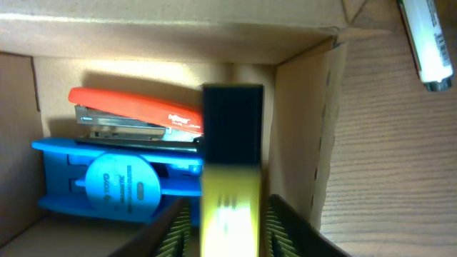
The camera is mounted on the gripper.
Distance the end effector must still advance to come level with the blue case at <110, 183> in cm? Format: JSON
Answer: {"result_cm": 5.6}
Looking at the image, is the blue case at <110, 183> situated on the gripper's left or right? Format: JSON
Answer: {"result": "left"}
